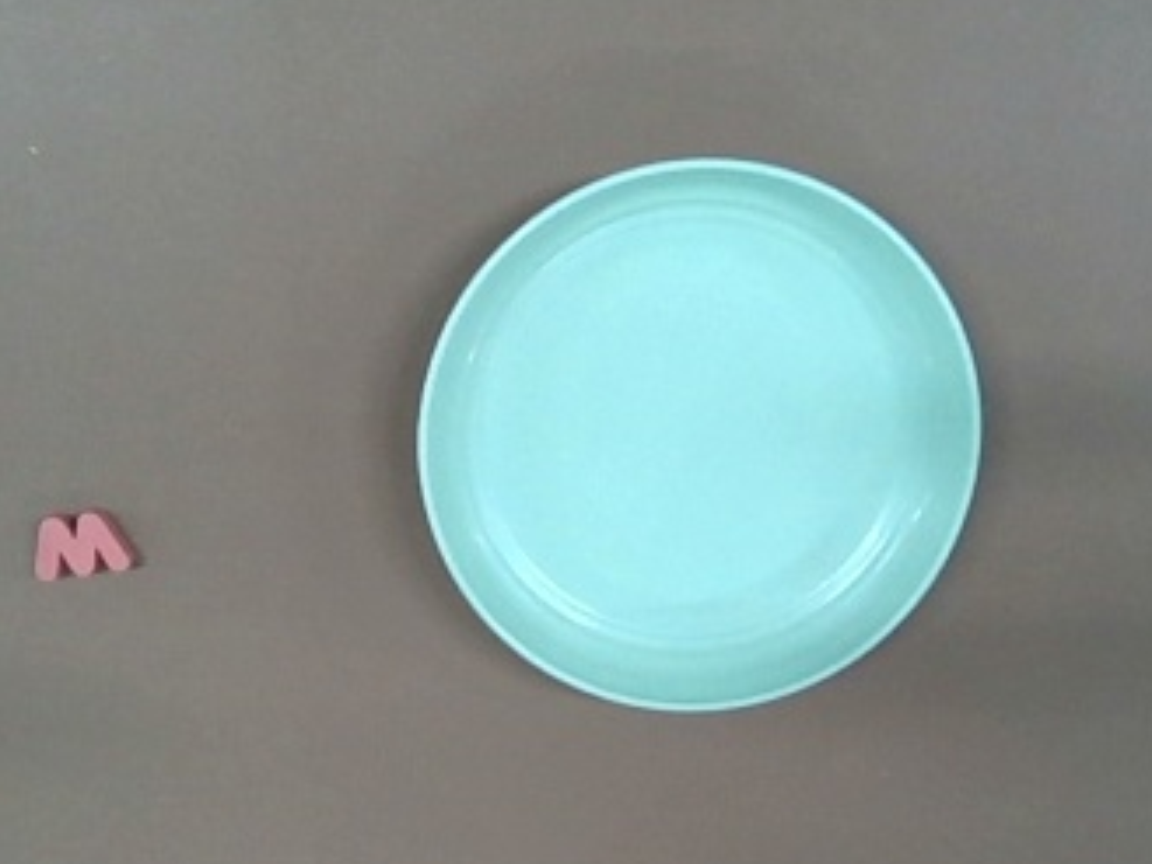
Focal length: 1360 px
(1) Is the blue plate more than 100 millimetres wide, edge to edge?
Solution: Yep
